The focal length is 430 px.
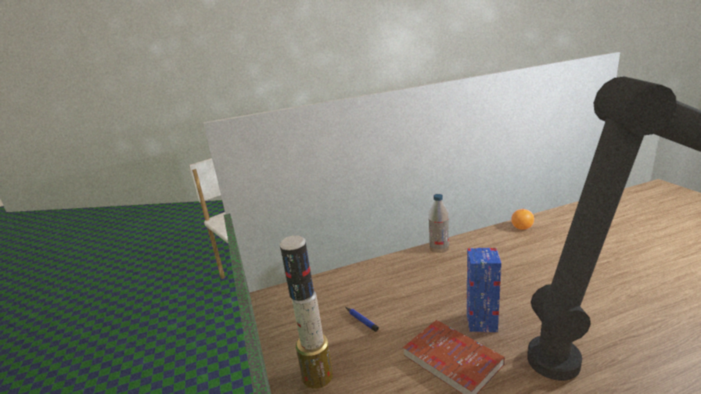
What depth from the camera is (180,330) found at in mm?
2563

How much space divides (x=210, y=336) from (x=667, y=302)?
2.191m

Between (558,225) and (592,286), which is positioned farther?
(558,225)

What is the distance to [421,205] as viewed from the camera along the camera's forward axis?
181.7cm

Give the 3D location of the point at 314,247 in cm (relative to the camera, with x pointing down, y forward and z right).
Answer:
(20.2, 172.0, -14.5)

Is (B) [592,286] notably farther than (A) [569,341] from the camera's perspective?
Yes

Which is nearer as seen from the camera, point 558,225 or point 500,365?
point 500,365

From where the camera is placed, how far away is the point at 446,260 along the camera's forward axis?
1422mm

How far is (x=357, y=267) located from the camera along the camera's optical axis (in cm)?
143.8

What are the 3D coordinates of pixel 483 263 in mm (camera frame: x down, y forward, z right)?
(159, 1024, 316)

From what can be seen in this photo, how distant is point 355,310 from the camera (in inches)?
47.77

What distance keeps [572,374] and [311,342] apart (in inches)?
22.59

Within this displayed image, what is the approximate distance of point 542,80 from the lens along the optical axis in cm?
179.2

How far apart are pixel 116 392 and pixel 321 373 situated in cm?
173.8

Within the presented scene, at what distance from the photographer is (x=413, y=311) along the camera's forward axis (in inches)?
47.59

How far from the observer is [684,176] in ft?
6.902

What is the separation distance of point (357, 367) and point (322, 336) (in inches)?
5.74

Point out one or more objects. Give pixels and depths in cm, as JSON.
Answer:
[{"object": "can", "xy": [308, 323], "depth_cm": 92.6}, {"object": "marker", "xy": [363, 319], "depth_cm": 117.6}, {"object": "book", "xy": [454, 358], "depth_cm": 100.6}]
